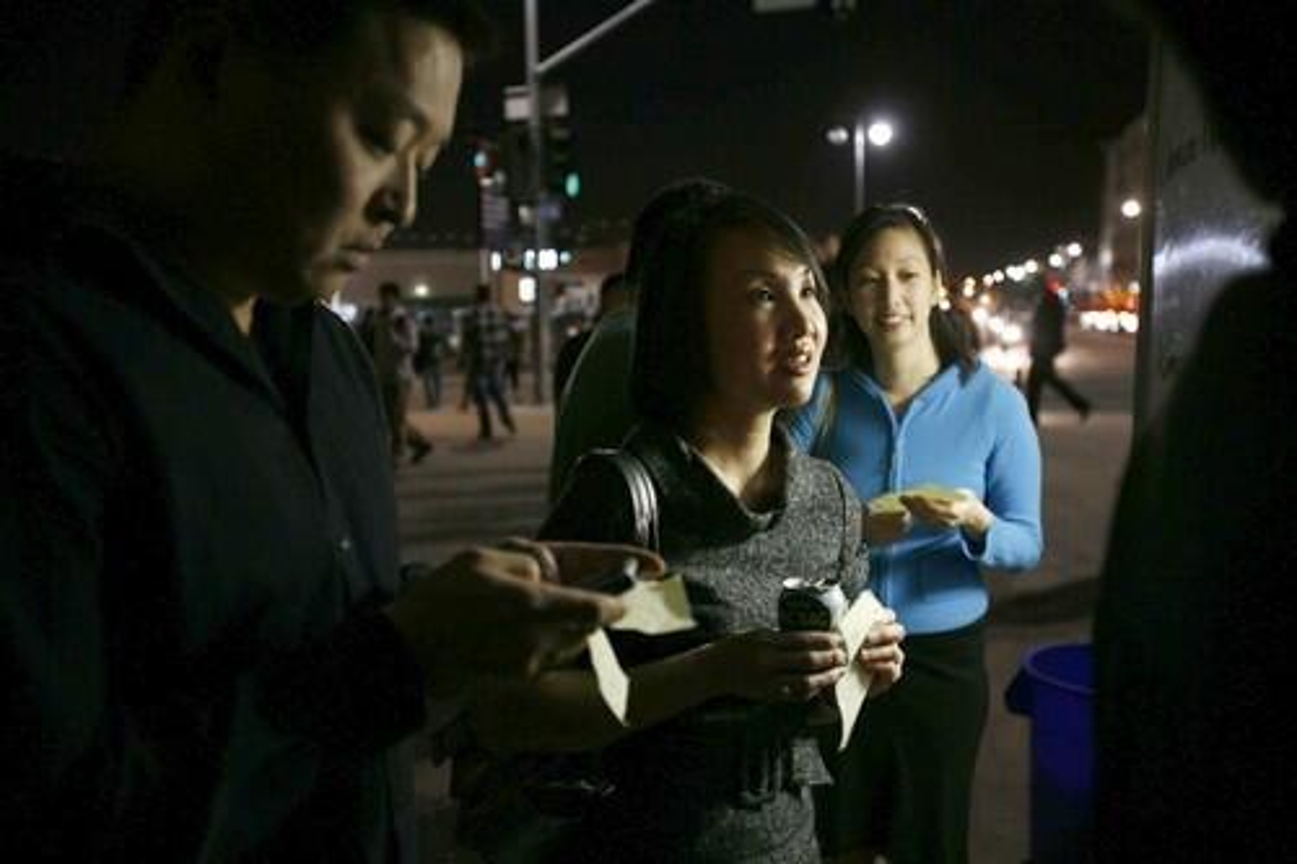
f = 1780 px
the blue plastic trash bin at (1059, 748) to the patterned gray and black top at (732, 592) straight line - 0.6m.
